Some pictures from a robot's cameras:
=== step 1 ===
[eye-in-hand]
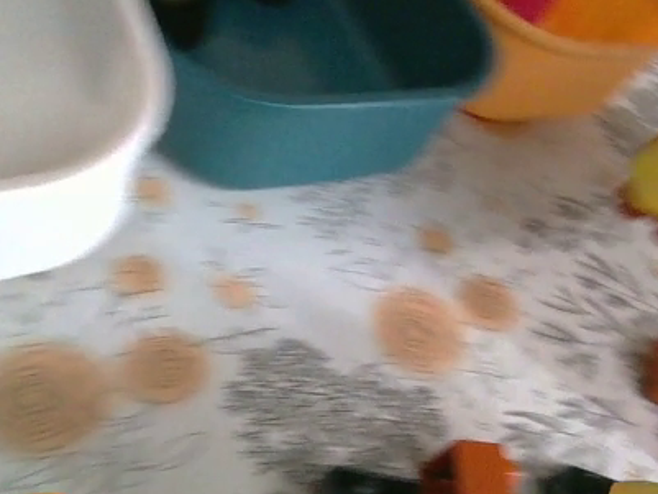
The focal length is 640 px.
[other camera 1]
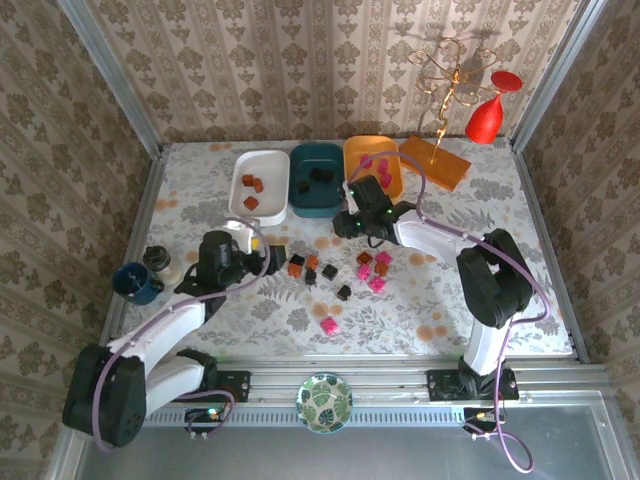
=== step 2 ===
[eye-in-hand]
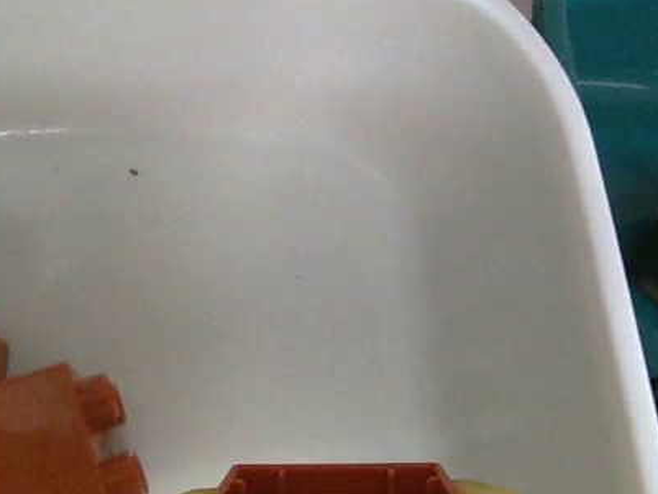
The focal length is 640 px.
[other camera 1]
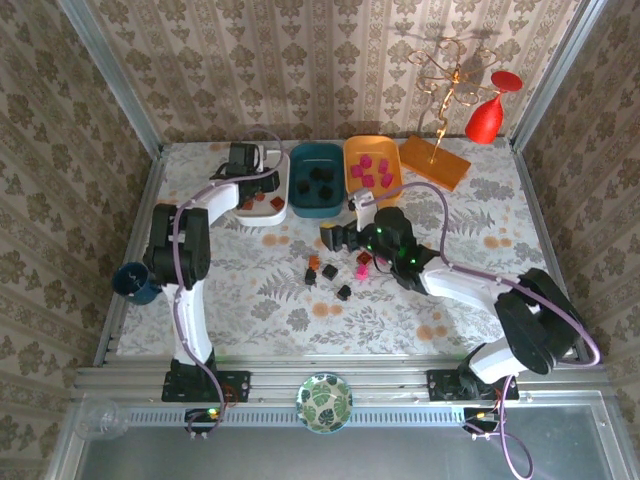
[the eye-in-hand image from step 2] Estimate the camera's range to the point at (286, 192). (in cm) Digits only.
17
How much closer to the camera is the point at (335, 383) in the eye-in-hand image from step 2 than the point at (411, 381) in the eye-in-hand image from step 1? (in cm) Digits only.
10
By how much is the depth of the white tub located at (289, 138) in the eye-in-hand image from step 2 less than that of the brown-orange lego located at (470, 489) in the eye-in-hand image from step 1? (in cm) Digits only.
3
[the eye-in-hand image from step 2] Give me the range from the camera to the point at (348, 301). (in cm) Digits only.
16
